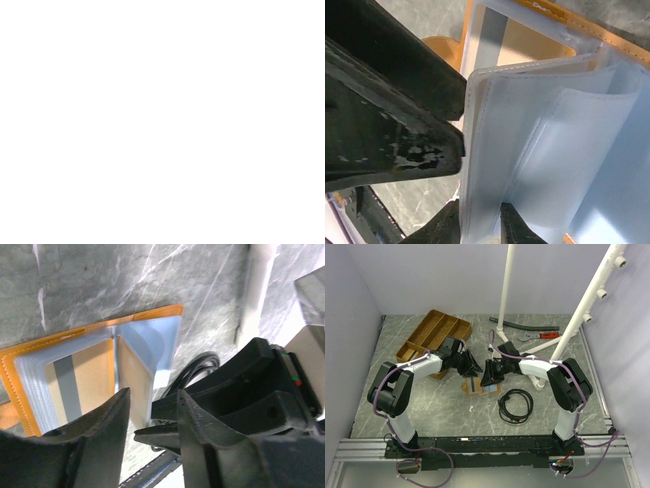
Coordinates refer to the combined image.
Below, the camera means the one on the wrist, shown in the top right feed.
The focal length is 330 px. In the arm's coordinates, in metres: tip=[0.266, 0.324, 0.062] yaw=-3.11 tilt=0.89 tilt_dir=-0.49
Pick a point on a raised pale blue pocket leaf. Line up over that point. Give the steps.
Raised pale blue pocket leaf: pixel (491, 161)
Spot straight below the gripper: (538, 178)
Error right in the image ≈ 0.014 m, ignoring height (the point only appears left of the landing spot because of the viewpoint)
Error up in the image ≈ 0.031 m
Image right, in the arm's axes = (cos(yaw), sin(yaw)) = (cos(-3.11), sin(-3.11)) = (-1.000, -0.032)
Image up, in the arm's axes = (-sin(yaw), cos(yaw)) = (0.032, -1.000)
Move = error right × image right + error up × image up = 0.014 × (-1.000, -0.032) + 0.031 × (0.032, -1.000) = (-0.013, -0.031) m
Target = tip + move = (0.266, 0.324) + (-0.013, -0.031) = (0.253, 0.293) m
Length of the move = √((-0.013)² + (-0.031)²) = 0.034 m
Lined up before moving (within 0.02 m)? 0.034 ≥ 0.02, so no
